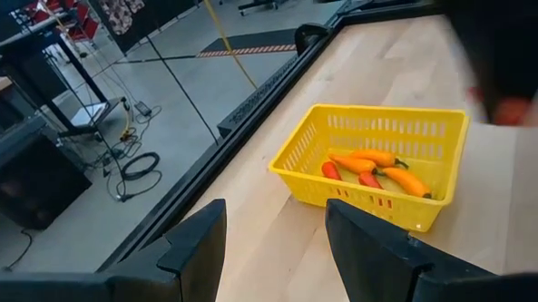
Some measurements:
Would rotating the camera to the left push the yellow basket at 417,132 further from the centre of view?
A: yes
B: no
A
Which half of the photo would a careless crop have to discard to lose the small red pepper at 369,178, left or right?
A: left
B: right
B
